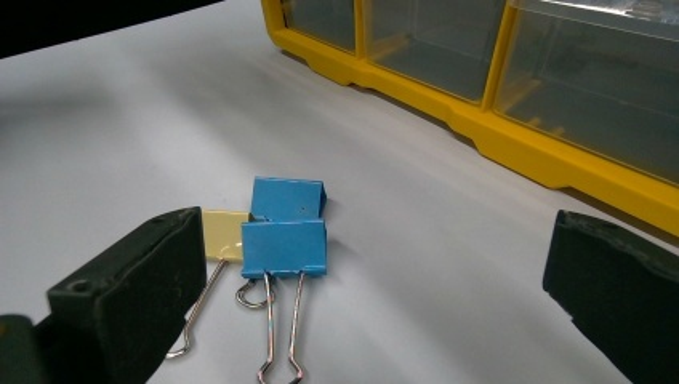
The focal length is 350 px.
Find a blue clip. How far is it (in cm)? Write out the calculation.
Pixel: (289, 199)
Edges: (254, 197), (324, 202)
Size in pixels = √((324 - 254)² + (202 - 197)²) = 70 px
Real size ≈ 4.1 cm
Distance from the camera = focal length · real size / size in pixels = 350 · 4.1 / 70 = 20.5 cm
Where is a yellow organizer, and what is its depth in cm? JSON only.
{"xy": [545, 76], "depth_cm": 18.9}
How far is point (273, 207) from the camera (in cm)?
20.0
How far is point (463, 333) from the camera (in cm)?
15.3
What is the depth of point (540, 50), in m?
0.184
